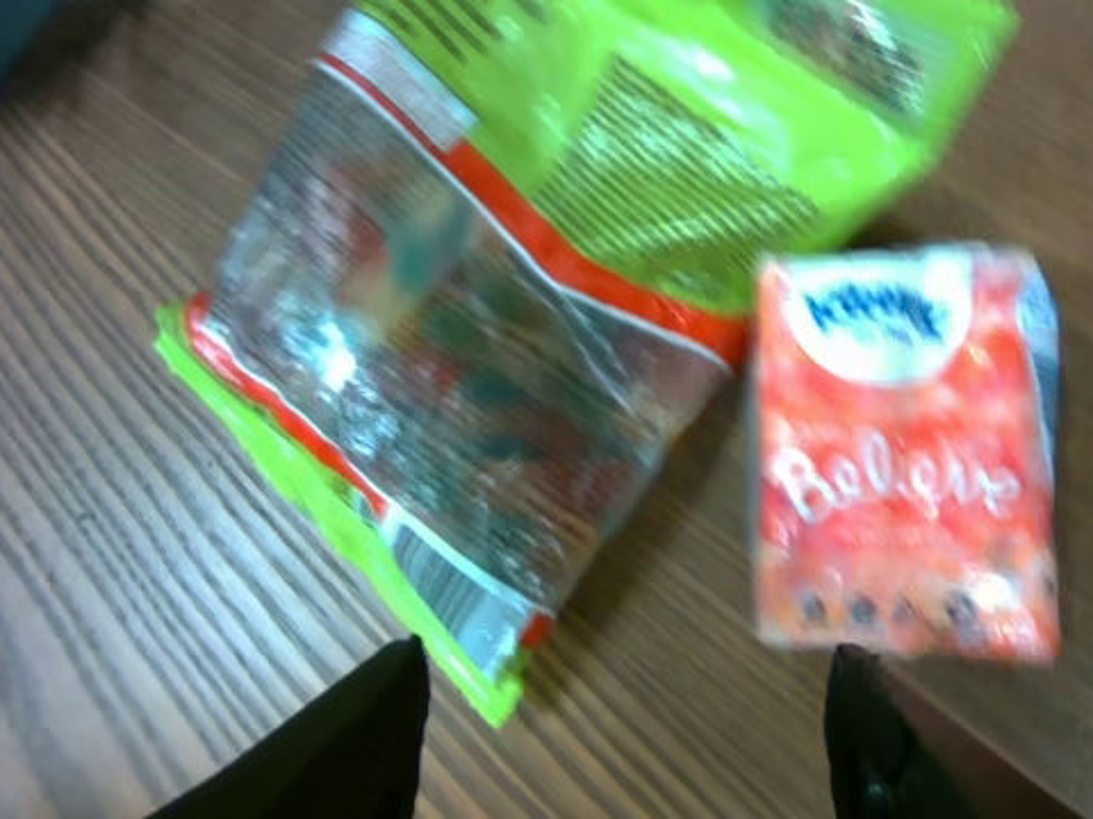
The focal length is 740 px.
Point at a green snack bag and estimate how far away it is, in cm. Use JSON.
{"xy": [458, 344], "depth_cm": 15.9}
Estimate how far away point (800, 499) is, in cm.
13.2
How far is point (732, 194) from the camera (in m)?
0.15
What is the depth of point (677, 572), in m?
0.17
